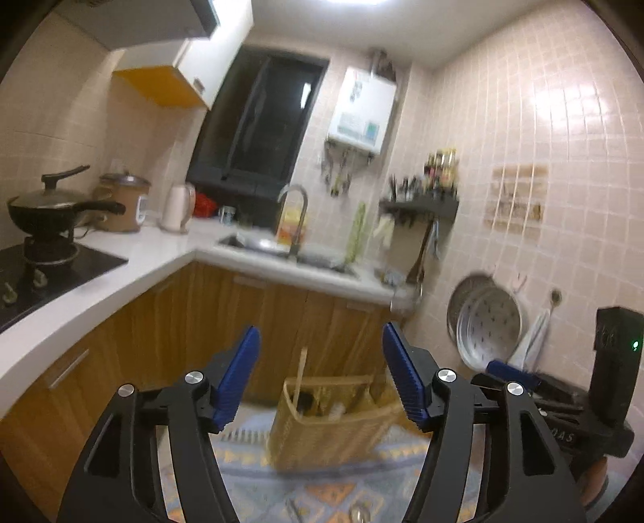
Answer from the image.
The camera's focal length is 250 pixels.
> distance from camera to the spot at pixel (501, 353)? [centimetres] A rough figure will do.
About 57 centimetres
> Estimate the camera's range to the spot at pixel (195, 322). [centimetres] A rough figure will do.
About 103 centimetres
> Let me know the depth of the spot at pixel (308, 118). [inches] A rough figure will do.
About 55 inches
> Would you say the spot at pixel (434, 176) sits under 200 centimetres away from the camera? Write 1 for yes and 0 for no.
1
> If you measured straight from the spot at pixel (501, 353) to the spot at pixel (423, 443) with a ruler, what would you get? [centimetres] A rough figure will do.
About 39 centimetres
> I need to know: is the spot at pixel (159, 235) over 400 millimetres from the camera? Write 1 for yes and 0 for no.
1
